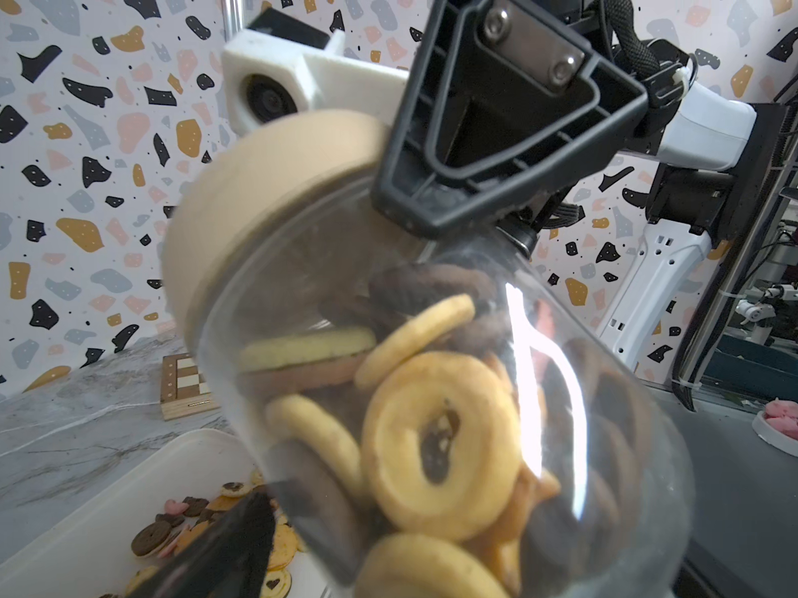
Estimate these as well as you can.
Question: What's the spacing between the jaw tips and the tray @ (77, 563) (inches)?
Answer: About 16.5 in.

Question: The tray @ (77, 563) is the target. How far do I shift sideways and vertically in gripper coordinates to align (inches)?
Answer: Left: 13.0 in, down: 9.3 in.

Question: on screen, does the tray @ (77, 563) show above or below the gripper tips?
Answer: Below.

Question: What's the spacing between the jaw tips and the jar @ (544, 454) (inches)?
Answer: About 1.9 in.

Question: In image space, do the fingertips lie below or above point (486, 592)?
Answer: Above.

